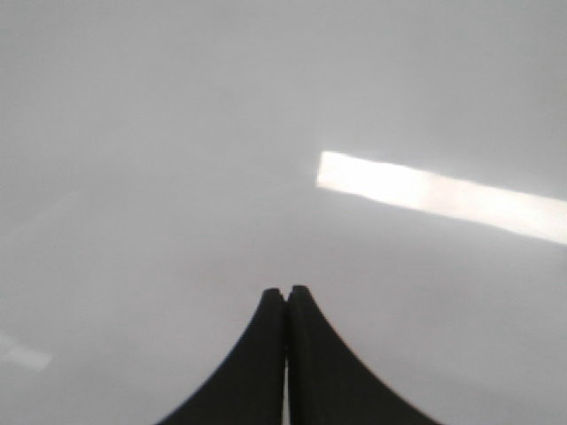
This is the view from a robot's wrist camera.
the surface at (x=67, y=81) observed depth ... 249 mm
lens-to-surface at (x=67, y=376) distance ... 188 mm
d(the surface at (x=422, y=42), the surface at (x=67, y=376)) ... 230 mm
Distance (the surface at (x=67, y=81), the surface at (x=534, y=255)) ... 253 mm
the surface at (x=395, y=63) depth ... 223 mm
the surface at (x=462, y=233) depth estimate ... 185 mm
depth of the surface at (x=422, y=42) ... 225 mm
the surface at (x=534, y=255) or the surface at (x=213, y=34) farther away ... the surface at (x=213, y=34)
